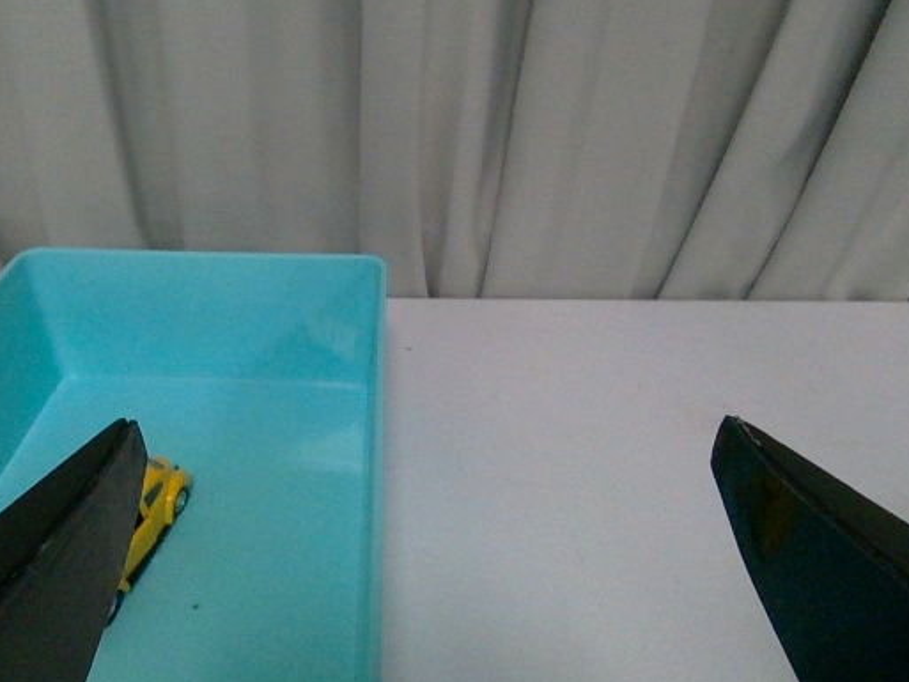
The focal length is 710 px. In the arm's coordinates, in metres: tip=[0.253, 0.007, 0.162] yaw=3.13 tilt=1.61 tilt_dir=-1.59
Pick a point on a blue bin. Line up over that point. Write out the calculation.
Blue bin: at (318, 372)
Spot straight below the gripper: below the image
Offset right in the image ≈ -0.028 m
Offset up in the image ≈ 0.319 m
Image right, in the arm's axes = (cos(yaw), sin(yaw)) = (cos(3.13), sin(3.13)) = (-1.000, 0.012)
Image up, in the arm's axes = (-sin(yaw), cos(yaw)) = (-0.012, -1.000)
Move = offset right × image right + offset up × image up = -0.028 × (-1.000, 0.012) + 0.319 × (-0.012, -1.000) = (0.024, -0.319) m
Goal = tip + move = (0.253, 0.007) + (0.024, -0.319) = (0.277, -0.312) m
Length of the move = √(0.024² + (-0.319)²) = 0.320 m
Lined up before the move (within 0.02 m)? 0.320 ≥ 0.02, so no
